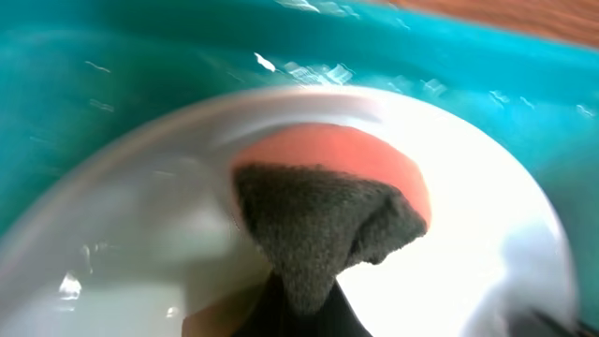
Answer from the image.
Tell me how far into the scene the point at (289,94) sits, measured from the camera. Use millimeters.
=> 92 mm
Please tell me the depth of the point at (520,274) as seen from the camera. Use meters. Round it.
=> 0.13 m
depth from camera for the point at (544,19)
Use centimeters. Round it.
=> 11 cm
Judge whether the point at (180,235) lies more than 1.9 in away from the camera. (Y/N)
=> Y
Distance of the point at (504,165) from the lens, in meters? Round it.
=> 0.12 m
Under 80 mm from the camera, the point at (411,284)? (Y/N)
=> N
